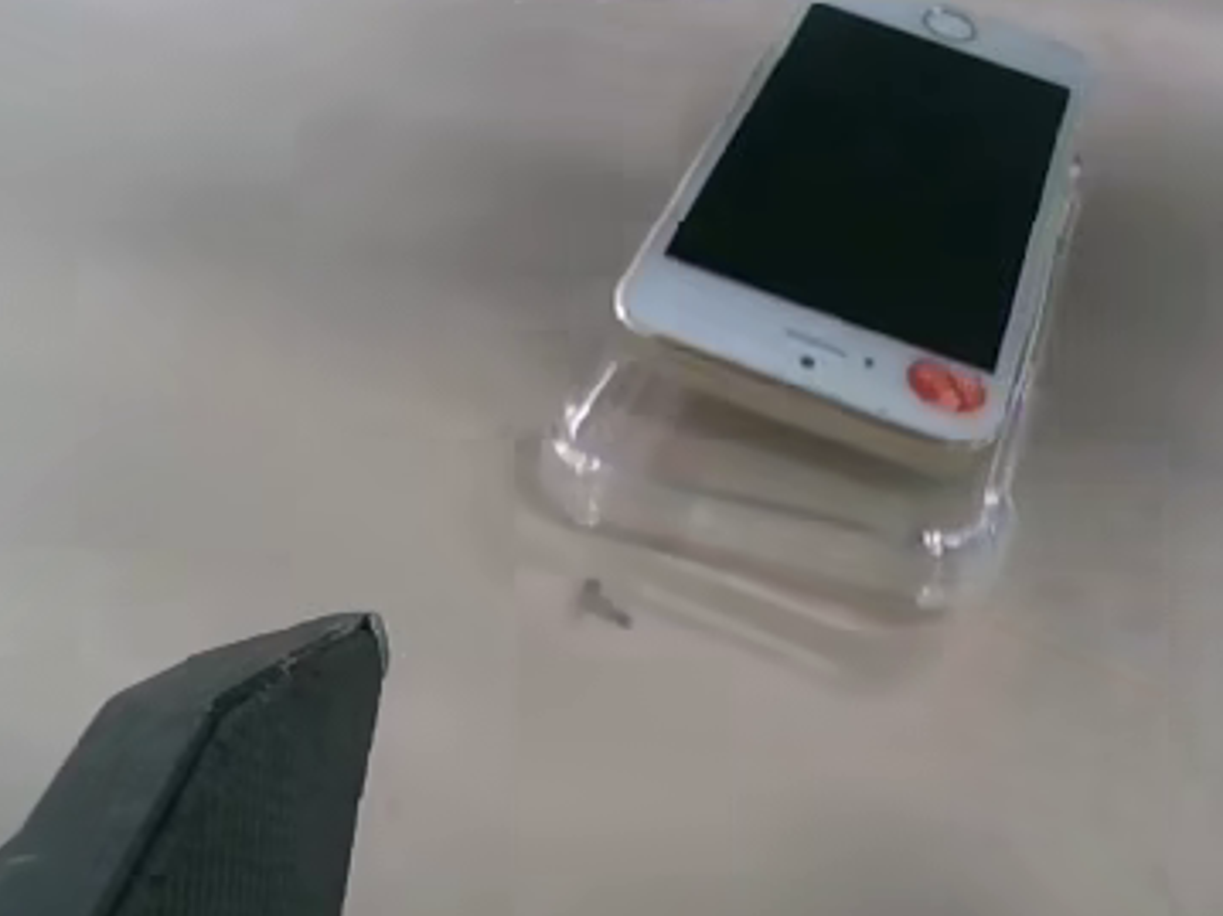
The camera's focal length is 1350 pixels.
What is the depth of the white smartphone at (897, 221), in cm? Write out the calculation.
Physical span ~ 5.5 cm
Edges: (702, 150), (1051, 278)
Apparent span = sqrt((1051 - 702)**2 + (278 - 150)**2) = 372 px
Distance from the camera = focal length * physical span / apparent span = 1350 * 5.5 / 372 = 20.0 cm
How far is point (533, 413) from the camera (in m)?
0.185
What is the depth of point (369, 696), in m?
0.098
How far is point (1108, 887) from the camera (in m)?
0.143
